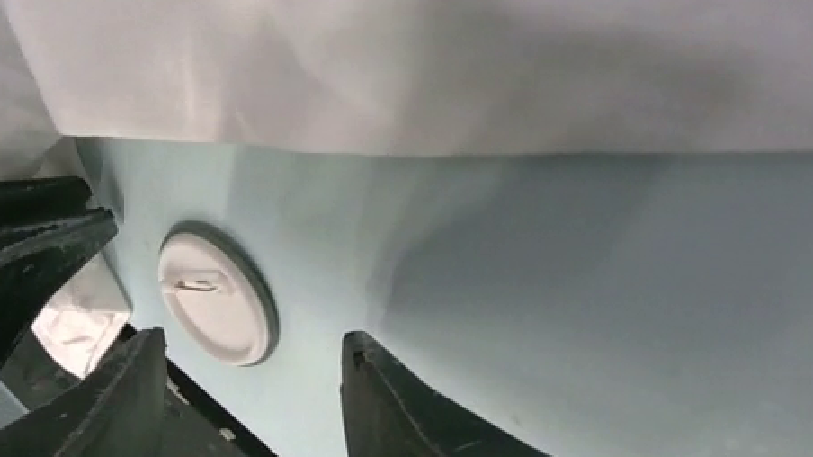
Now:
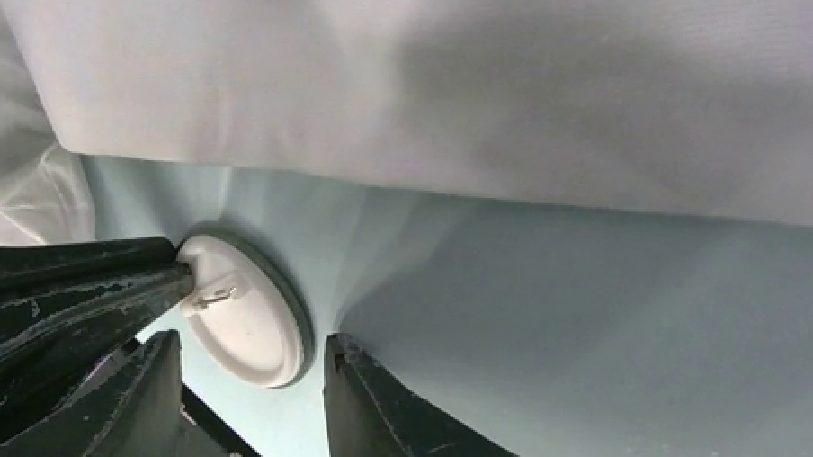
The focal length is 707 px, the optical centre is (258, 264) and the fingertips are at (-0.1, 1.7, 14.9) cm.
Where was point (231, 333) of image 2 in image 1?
[208, 318]
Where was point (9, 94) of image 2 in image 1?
[17, 101]
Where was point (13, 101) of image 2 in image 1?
[20, 107]
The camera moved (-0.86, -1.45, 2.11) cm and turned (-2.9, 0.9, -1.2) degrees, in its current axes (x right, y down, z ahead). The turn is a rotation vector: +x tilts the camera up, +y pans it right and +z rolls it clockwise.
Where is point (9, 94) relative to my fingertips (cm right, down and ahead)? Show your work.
In image 1: (17, 101)
Lens distortion: small
With the camera's turn undone = (17, 101) rotated by (2.9, -0.9, 1.2) degrees = (5, 57)
Parallax in y = 57 - 94 = -37 px
Pixels from centre = 57 - 264 = -207 px
Depth = (focal length · move down - pixels from centre · move ahead) / parallax = (707 · (-1.45) - (-207) · 2.11) / (-37) = (-1025.15 - (-436.77)) / (-37) = -588.38 / (-37) = 15.9 cm
Right of the camera = (x - centre x) · depth / focal length = (9 - 258) · 15.9 / 707 = -5.6 cm
Down from the camera = (y - centre y) · depth / focal length = (94 - 264) · 15.9 / 707 = -3.8 cm
Offset = (right, down, depth) - fingertips = (-5.6, -3.8, 15.9) - (-0.1, 1.7, 14.9) = (-5.5, -5.5, 1.0) cm
Would the fingertips close on that exact spot? no
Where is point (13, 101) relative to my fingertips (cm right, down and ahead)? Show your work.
In image 1: (20, 107)
Lens distortion: small
With the camera's turn undone = (20, 107) rotated by (2.9, -0.9, 1.2) degrees = (8, 63)
Parallax in y = 63 - 101 = -38 px
Pixels from centre = 63 - 264 = -201 px
Depth = (focal length · move down - pixels from centre · move ahead) / parallax = (707 · (-1.45) - (-201) · 2.11) / (-38) = (-1025.15 - (-424.11)) / (-38) = -601.04 / (-38) = 15.8 cm
Right of the camera = (x - centre x) · depth / focal length = (13 - 258) · 15.8 / 707 = -5.5 cm
Down from the camera = (y - centre y) · depth / focal length = (101 - 264) · 15.8 / 707 = -3.6 cm
Offset = (right, down, depth) - fingertips = (-5.5, -3.6, 15.8) - (-0.1, 1.7, 14.9) = (-5.4, -5.3, 0.9) cm
Would the fingertips close on that exact spot? no
